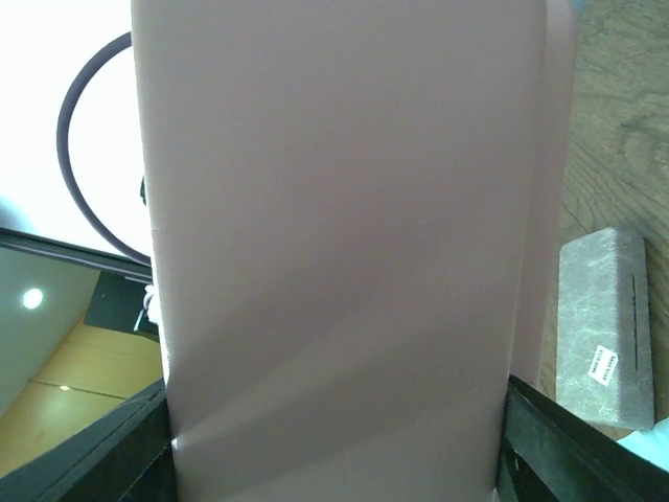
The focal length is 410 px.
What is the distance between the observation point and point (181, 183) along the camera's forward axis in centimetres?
6.7

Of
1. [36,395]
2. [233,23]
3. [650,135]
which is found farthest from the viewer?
[36,395]

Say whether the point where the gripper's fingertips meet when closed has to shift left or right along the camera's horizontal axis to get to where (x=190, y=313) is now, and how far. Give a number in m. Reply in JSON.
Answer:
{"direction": "left", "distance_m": 0.026}

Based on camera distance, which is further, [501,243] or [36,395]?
[36,395]

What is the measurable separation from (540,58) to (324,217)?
1.76 inches

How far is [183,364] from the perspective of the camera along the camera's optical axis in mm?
73

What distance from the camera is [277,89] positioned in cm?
6.5

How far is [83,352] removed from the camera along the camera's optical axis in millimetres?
2739

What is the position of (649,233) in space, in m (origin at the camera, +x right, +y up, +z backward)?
(0.272, 0.015, -0.346)

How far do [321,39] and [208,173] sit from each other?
0.091 ft

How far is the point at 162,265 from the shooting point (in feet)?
0.231

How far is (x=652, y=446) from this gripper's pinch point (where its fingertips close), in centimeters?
33.0

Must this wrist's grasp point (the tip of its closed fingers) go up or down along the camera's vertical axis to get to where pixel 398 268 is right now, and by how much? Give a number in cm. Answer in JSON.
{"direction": "up", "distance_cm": 3.1}

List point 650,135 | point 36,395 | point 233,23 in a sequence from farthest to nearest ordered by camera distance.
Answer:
point 36,395 → point 650,135 → point 233,23

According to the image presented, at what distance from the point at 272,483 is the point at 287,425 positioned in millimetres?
13

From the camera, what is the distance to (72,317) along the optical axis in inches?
114.21

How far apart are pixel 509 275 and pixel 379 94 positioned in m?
0.040

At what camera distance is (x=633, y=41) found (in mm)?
420

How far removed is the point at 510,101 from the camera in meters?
0.068

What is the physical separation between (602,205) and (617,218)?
2.7 centimetres

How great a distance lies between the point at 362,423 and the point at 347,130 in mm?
54

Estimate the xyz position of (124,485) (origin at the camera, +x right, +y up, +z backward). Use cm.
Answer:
(-3.6, -4.1, -7.0)

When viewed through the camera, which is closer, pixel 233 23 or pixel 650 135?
pixel 233 23

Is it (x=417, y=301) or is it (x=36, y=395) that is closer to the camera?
(x=417, y=301)

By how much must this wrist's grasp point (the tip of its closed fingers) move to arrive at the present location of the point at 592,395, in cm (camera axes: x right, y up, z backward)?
(20.5, -8.1, -22.5)

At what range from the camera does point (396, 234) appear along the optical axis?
0.071m

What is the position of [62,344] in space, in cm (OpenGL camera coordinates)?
(-184.7, -64.0, -275.9)
